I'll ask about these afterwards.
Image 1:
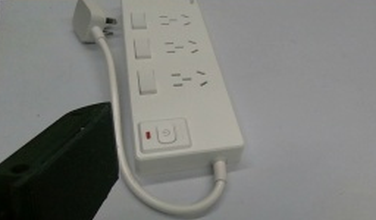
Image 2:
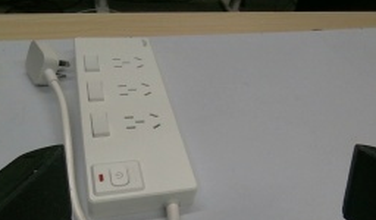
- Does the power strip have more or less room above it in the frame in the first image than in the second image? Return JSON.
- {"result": "less"}
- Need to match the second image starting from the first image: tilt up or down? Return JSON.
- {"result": "up"}
